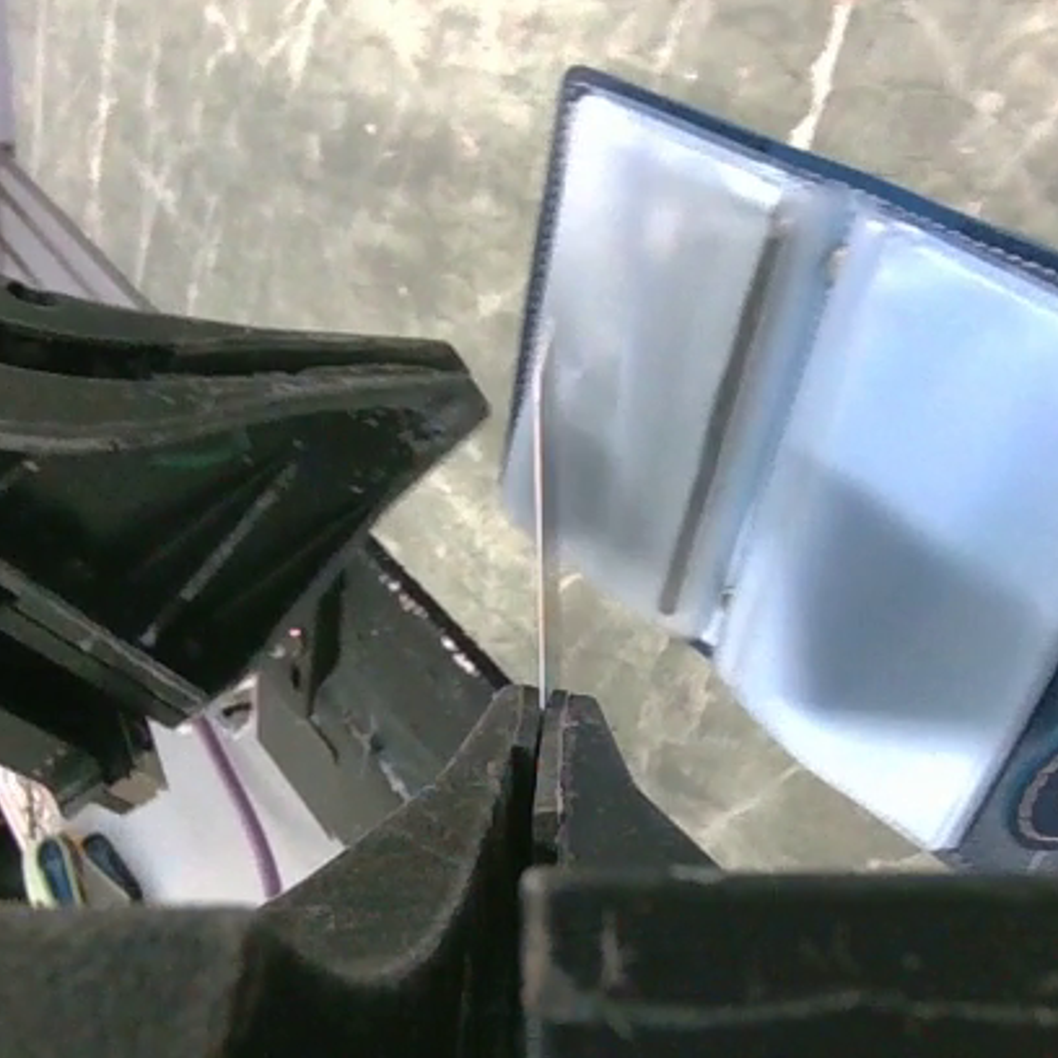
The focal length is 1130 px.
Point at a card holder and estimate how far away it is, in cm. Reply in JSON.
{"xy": [921, 455], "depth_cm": 18.1}
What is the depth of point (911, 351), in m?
0.178
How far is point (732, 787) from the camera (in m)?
0.250
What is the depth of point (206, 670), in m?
0.210
